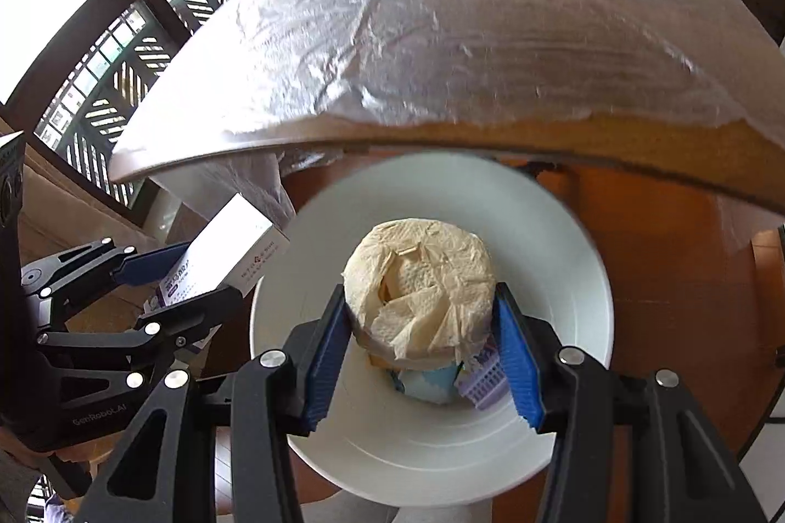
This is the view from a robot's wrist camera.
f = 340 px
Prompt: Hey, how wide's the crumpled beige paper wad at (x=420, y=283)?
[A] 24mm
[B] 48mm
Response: [B] 48mm

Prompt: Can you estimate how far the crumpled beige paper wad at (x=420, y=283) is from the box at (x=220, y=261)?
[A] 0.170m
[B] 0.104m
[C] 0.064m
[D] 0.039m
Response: [B] 0.104m

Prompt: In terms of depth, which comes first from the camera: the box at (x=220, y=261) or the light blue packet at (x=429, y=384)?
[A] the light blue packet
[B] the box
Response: [B] the box

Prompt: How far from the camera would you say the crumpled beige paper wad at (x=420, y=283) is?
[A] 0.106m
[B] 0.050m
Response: [A] 0.106m

